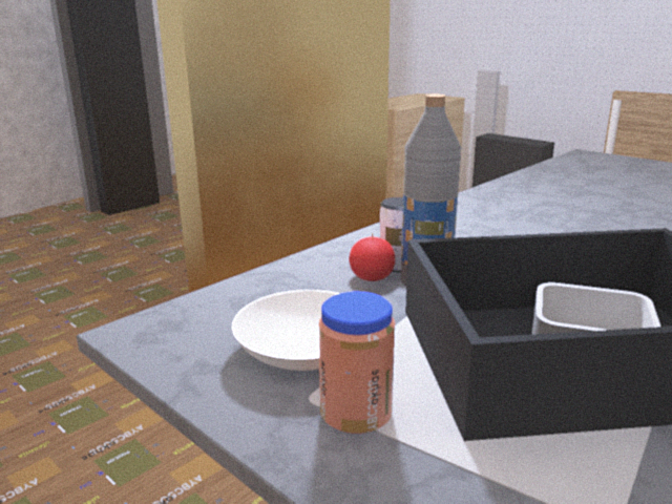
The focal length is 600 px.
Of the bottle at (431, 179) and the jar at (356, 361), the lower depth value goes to the jar.
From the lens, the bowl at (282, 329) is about 0.864 meters away.
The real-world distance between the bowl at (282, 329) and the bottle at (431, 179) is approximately 0.321 meters.
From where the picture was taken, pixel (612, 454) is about 0.626 meters away.
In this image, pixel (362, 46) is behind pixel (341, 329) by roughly 1.493 meters.
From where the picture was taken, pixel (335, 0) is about 1.960 meters away.
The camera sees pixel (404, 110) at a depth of 2.769 meters.
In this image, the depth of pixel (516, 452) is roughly 0.630 meters.
